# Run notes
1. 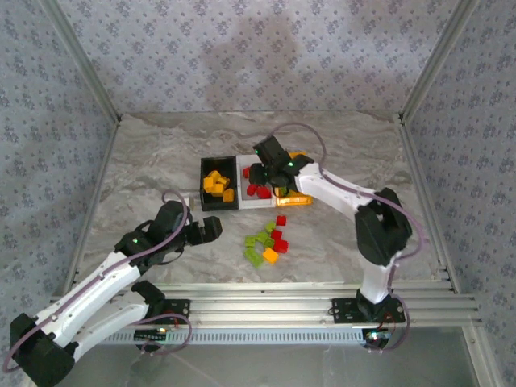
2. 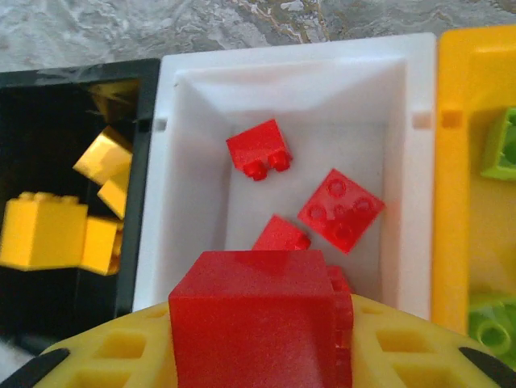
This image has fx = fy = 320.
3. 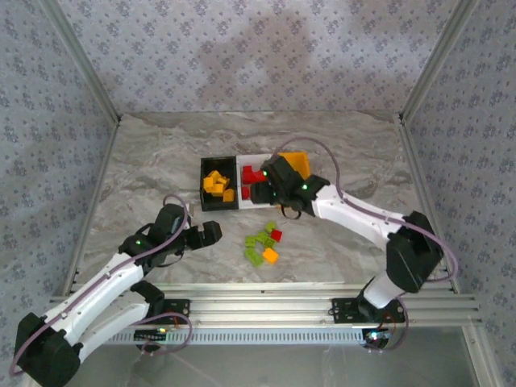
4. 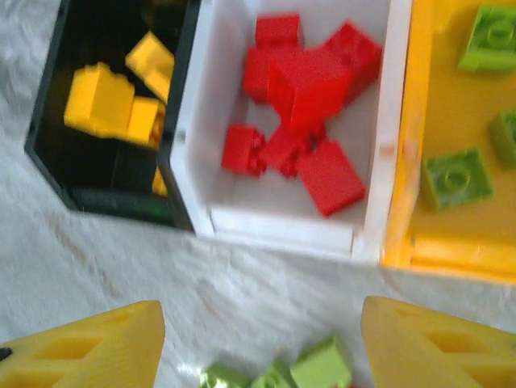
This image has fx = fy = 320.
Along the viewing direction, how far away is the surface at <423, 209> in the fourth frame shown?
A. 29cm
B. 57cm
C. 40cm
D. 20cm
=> D
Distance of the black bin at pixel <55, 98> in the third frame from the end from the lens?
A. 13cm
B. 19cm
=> B
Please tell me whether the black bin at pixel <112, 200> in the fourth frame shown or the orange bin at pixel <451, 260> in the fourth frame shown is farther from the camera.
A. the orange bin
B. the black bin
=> B
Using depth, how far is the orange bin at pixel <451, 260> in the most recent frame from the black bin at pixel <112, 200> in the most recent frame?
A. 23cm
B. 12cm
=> A
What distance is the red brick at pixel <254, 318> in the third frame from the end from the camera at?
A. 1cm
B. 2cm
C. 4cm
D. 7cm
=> D
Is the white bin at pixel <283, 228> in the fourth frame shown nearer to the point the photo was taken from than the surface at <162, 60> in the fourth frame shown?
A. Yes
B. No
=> A
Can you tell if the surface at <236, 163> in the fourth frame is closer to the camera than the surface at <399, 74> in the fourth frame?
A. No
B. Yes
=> A
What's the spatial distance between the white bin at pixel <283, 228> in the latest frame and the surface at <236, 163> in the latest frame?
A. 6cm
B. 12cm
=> A
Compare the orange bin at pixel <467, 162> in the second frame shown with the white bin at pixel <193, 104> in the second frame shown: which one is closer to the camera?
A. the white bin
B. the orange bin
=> B
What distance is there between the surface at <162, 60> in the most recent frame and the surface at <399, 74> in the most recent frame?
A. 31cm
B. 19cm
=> B
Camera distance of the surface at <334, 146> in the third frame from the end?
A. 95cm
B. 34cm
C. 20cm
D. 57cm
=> C
